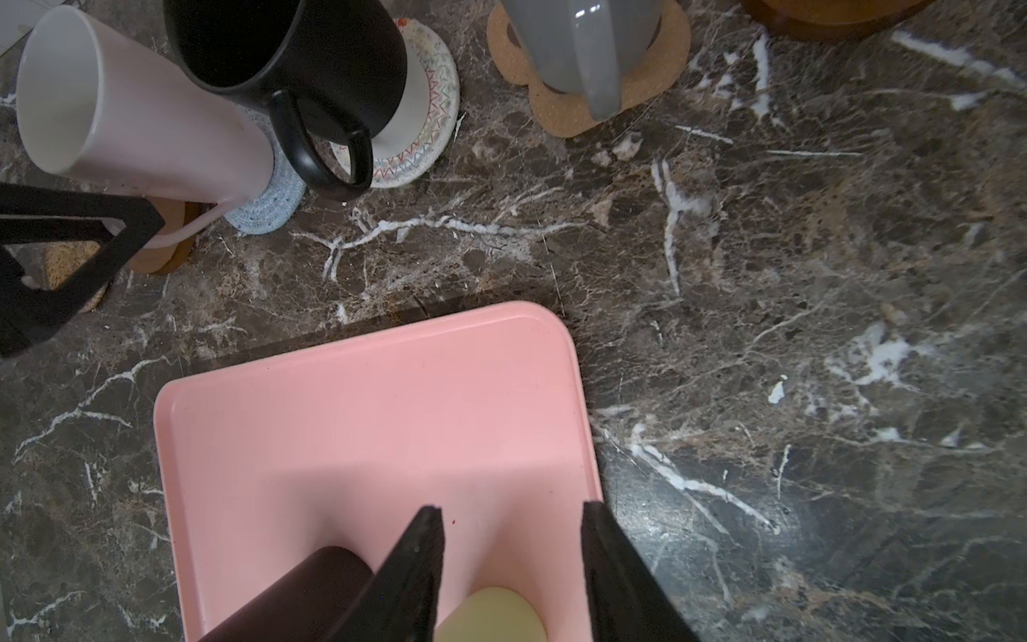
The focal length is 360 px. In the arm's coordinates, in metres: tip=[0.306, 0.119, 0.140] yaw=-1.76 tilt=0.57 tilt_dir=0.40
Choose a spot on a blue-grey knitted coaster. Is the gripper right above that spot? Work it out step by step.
Blue-grey knitted coaster: pixel (267, 206)
Where the gripper would land: (578, 412)
Gap right in the picture: about -0.243 m
Gap up in the picture: about 0.134 m
Picture right, in the arm's axes = (cos(yaw), sin(yaw)) = (cos(-1.76), sin(-1.76)) = (-0.188, -0.982)
Picture up, in the arm's axes = (-sin(yaw), cos(yaw)) = (0.982, -0.188)
Move = gap right * picture right + gap up * picture up = -0.243 * (-0.188, -0.982) + 0.134 * (0.982, -0.188) = (0.177, 0.213) m
New position = tip + move = (0.306, 0.119) + (0.177, 0.213) = (0.483, 0.332) m
Length of the move = sqrt(0.177^2 + 0.213^2) = 0.277 m
Lined up (within 0.02 m)? 0.277 >= 0.02, so no
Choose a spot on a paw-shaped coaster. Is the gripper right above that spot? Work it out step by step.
Paw-shaped coaster: pixel (562, 111)
Where the gripper would land: (578, 412)
Gap right in the picture: about -0.009 m
Gap up in the picture: about 0.164 m
Picture right, in the arm's axes = (cos(yaw), sin(yaw)) = (cos(-1.76), sin(-1.76)) = (-0.188, -0.982)
Picture up, in the arm's axes = (-sin(yaw), cos(yaw)) = (0.982, -0.188)
Move = gap right * picture right + gap up * picture up = -0.009 * (-0.188, -0.982) + 0.164 * (0.982, -0.188) = (0.163, -0.022) m
New position = tip + move = (0.306, 0.119) + (0.163, -0.022) = (0.469, 0.097) m
Length of the move = sqrt(0.163^2 + (-0.022)^2) = 0.164 m
Lined up (within 0.02 m)? 0.164 >= 0.02, so no
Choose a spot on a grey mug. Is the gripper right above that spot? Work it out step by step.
Grey mug: pixel (577, 49)
Where the gripper would land: (578, 412)
Gap right in the picture: about 0.014 m
Gap up in the picture: about 0.134 m
Picture right, in the arm's axes = (cos(yaw), sin(yaw)) = (cos(-1.76), sin(-1.76)) = (-0.188, -0.982)
Picture up, in the arm's axes = (-sin(yaw), cos(yaw)) = (0.982, -0.188)
Move = gap right * picture right + gap up * picture up = 0.014 * (-0.188, -0.982) + 0.134 * (0.982, -0.188) = (0.129, -0.039) m
New position = tip + move = (0.306, 0.119) + (0.129, -0.039) = (0.435, 0.080) m
Length of the move = sqrt(0.129^2 + (-0.039)^2) = 0.135 m
Lined up (within 0.02 m)? 0.135 >= 0.02, so no
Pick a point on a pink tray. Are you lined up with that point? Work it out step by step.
Pink tray: pixel (361, 417)
Where the gripper would land: (578, 412)
Gap right in the picture: about -0.159 m
Gap up in the picture: about -0.017 m
Picture right, in the arm's axes = (cos(yaw), sin(yaw)) = (cos(-1.76), sin(-1.76)) = (-0.188, -0.982)
Picture up, in the arm's axes = (-sin(yaw), cos(yaw)) = (0.982, -0.188)
Move = gap right * picture right + gap up * picture up = -0.159 * (-0.188, -0.982) + (-0.017) * (0.982, -0.188) = (0.013, 0.159) m
New position = tip + move = (0.306, 0.119) + (0.013, 0.159) = (0.319, 0.278) m
Length of the move = sqrt(0.013^2 + 0.159^2) = 0.160 m
Lined up (within 0.02 m)? 0.160 >= 0.02, so no
